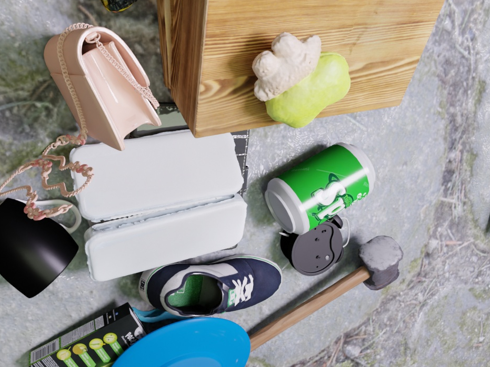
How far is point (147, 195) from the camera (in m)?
0.549
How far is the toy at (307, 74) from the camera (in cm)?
47.7
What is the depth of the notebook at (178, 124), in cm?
64.5
